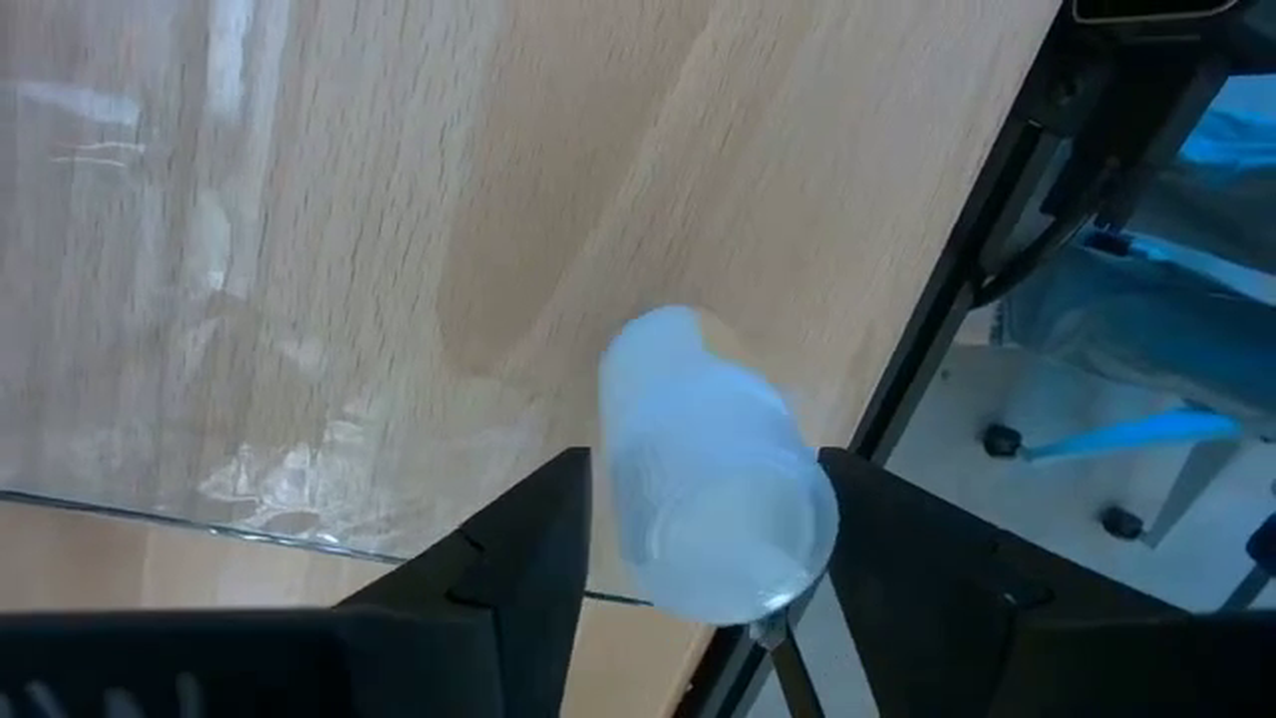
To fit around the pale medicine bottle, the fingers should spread 0.033 meters.
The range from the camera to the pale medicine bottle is 0.092 meters.
